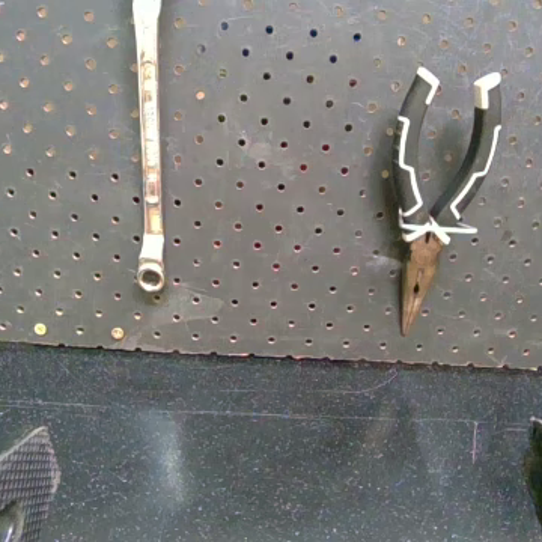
Moving straight along its axis, the tool tip reaches the level of the pliers after 20.5 cm.
The three-part move needed to put the fingertips on the wrench is 9.0 cm left, 6.3 cm up and 22.1 cm forward.
The lateral correction needed for the pliers is to the right.
